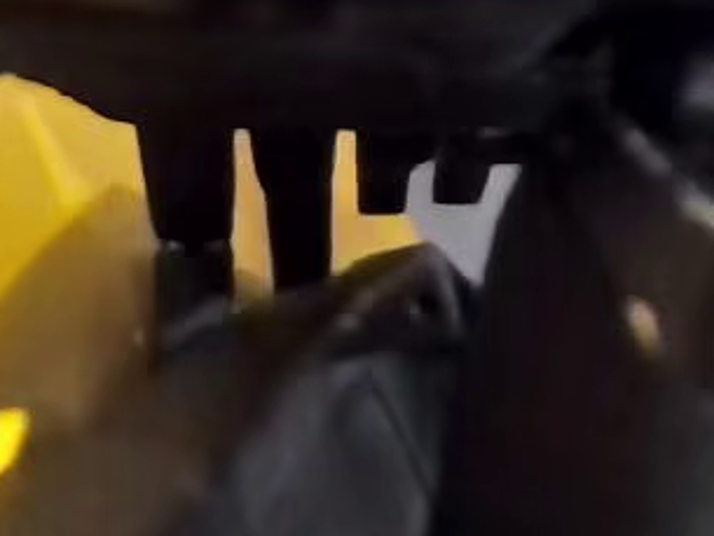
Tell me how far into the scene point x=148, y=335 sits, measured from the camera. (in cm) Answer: 15.1 cm, roughly.
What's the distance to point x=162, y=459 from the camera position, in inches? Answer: Close to 2.7 in.
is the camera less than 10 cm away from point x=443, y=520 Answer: Yes.
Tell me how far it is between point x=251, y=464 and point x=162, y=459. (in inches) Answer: Close to 0.4 in.
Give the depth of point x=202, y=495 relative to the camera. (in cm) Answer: I'd say 6.2 cm.
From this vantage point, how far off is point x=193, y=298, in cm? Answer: Roughly 11.4 cm from the viewpoint.
